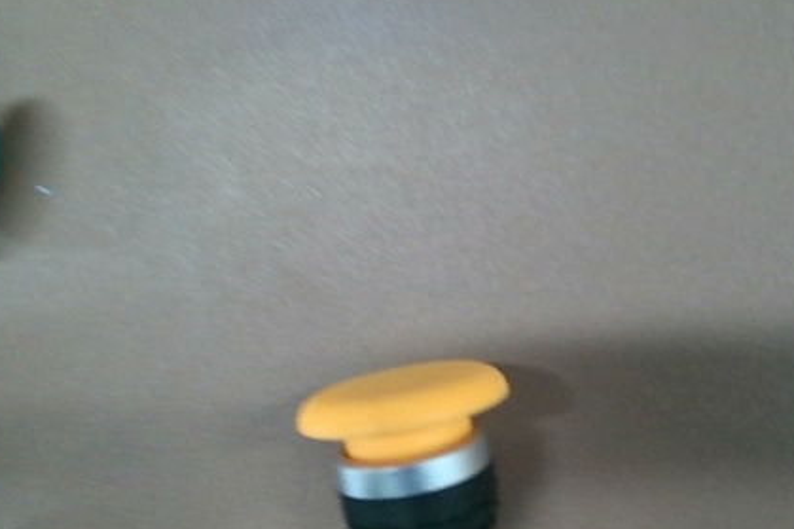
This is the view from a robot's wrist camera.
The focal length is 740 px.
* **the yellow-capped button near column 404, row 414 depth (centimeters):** 13
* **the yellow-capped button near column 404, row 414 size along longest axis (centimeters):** 4
